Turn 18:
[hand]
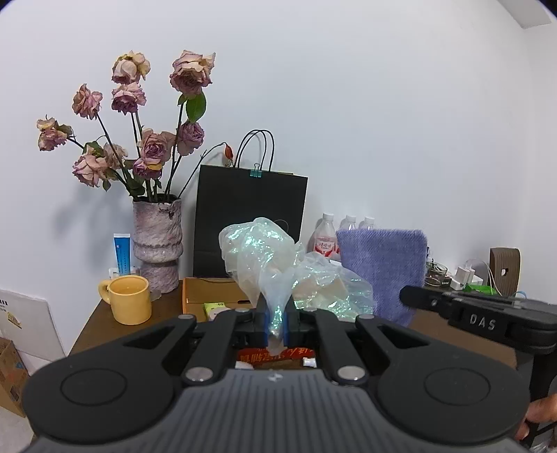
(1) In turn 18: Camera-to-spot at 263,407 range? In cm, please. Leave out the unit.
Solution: 4.8
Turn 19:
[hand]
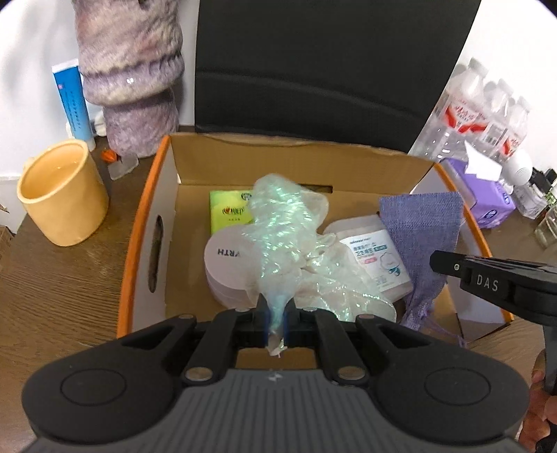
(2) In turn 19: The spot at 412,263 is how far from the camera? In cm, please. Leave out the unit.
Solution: 21.4
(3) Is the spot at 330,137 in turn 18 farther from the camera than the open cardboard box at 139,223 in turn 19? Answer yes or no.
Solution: yes
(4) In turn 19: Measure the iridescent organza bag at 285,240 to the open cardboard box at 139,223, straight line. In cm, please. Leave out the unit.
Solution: 10.4
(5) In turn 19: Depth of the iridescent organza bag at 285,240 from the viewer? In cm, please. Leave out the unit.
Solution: 15.9
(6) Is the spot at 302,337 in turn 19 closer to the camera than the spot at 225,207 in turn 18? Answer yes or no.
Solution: yes
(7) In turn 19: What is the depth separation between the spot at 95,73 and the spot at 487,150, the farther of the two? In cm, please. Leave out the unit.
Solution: 13.7
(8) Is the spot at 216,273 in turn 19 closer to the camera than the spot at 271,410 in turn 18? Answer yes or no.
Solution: no
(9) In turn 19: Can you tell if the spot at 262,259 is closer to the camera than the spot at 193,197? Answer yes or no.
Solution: yes
